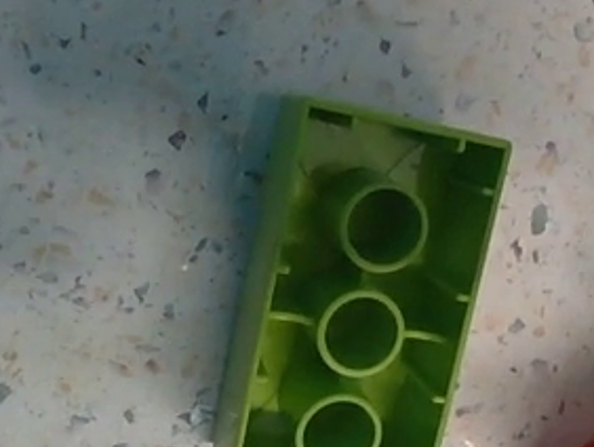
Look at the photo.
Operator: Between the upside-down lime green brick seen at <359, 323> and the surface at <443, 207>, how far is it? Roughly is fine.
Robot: 2 cm
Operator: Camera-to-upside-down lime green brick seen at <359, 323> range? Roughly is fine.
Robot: 12 cm
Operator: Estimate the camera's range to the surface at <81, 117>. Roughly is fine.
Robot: 13 cm
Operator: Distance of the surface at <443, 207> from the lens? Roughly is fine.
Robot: 13 cm
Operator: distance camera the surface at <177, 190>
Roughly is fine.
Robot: 13 cm
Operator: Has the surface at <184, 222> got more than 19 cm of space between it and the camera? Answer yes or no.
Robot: no
